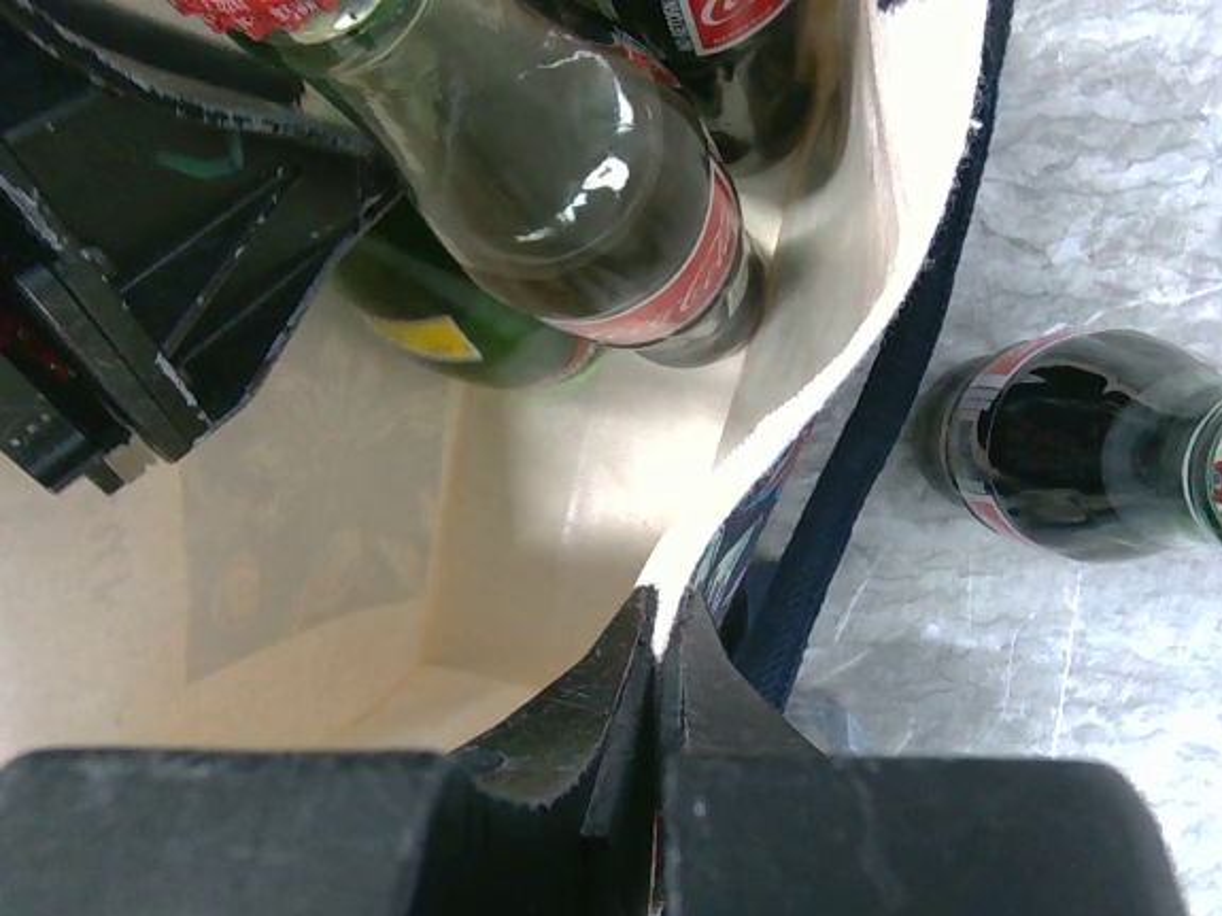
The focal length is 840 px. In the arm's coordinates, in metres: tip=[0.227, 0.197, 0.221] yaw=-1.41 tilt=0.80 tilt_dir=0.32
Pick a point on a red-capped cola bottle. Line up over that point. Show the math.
Red-capped cola bottle: pixel (1127, 455)
Spot straight below the gripper: (771, 504)
Gap right in the picture ≈ 0.079 m
Gap up in the picture ≈ 0.028 m
Picture right, in the arm's axes = (cos(yaw), sin(yaw)) = (cos(-1.41), sin(-1.41)) = (0.160, -0.987)
Picture up, in the arm's axes = (-sin(yaw), cos(yaw)) = (0.987, 0.160)
Move = gap right × picture right + gap up × picture up = 0.079 × (0.160, -0.987) + 0.028 × (0.987, 0.160) = (0.040, -0.073) m
New position = tip + move = (0.227, 0.197) + (0.040, -0.073) = (0.267, 0.124) m
Length of the move = √(0.040² + (-0.073)²) = 0.083 m
Already lined up (within 0.02 m)? 0.083 ≥ 0.02, so no
